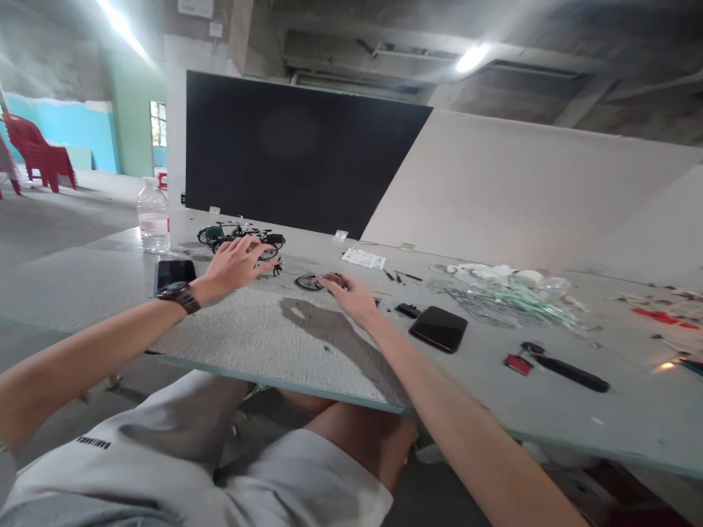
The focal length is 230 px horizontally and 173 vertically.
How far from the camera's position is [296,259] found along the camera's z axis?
66.3 centimetres

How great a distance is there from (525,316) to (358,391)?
1.991 ft

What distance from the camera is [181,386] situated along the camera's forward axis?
0.360 m

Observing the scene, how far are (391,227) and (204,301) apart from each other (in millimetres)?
878

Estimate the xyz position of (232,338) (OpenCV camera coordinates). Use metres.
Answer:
(-0.174, 0.152, 0.309)

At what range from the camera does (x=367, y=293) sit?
41.2cm

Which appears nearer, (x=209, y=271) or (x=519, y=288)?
(x=209, y=271)

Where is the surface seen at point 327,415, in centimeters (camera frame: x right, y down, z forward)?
(-4.6, 36.4, 42.9)

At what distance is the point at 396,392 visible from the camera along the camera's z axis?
0.349 metres

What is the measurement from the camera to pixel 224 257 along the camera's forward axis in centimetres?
33.6

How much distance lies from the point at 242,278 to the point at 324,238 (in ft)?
2.077

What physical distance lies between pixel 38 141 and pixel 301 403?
13.952ft

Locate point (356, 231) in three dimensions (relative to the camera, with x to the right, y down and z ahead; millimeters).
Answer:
(10, -183, 1033)

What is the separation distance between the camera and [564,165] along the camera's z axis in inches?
47.14

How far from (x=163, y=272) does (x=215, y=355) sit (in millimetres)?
411

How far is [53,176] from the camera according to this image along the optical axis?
191.2 centimetres

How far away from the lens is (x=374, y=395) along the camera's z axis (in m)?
0.328

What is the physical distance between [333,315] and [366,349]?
0.093m

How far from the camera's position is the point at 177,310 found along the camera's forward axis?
0.259m
